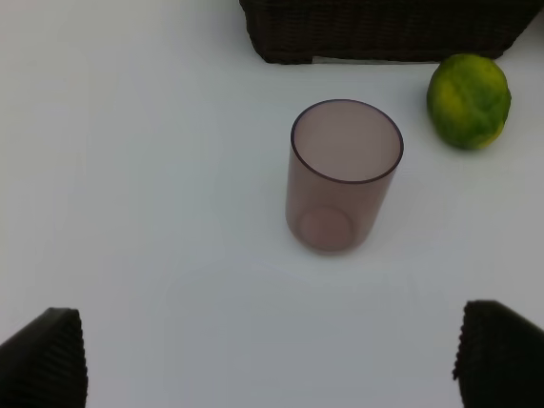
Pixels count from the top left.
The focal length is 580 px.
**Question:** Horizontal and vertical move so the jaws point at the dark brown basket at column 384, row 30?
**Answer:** right: 0.108 meters, up: 0.001 meters

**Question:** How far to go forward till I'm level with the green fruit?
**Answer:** 0.317 meters

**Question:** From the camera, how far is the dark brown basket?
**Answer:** 0.489 meters

